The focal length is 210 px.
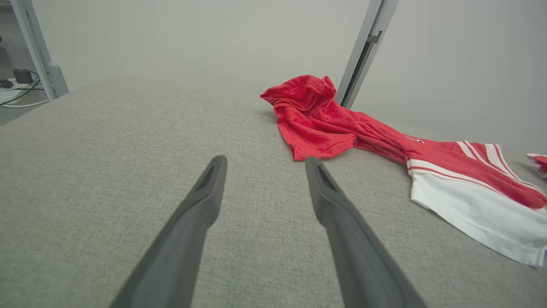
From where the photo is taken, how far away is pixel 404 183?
25.4cm

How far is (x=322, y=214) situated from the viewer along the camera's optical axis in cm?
8.0

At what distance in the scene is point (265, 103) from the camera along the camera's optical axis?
381mm

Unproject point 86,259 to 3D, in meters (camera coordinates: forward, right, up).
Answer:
(0.143, -0.134, -0.081)

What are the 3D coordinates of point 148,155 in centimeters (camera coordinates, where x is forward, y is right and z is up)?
(22.7, -13.6, -0.8)

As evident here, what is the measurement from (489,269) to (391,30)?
2.036 ft

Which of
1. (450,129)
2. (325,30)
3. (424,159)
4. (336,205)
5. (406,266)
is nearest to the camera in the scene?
(336,205)

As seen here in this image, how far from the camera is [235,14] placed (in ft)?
1.903

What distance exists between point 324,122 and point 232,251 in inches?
8.40

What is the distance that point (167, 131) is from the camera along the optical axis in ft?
0.870

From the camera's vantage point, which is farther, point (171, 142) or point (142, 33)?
point (142, 33)

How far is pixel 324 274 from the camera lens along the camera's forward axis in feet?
0.525

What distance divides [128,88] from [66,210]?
0.872 ft

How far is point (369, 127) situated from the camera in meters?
0.291

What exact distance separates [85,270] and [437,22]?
0.848m

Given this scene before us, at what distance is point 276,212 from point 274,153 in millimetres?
84

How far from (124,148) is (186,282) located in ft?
0.739

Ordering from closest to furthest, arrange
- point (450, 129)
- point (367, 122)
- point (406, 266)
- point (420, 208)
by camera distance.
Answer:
point (406, 266), point (420, 208), point (367, 122), point (450, 129)

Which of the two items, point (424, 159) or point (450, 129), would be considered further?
point (450, 129)

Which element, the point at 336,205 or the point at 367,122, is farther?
the point at 367,122

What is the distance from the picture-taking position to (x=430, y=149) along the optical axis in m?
0.288

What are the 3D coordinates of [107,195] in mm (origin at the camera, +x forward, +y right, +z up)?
(183, -149, -43)

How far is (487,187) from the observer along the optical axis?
243 mm
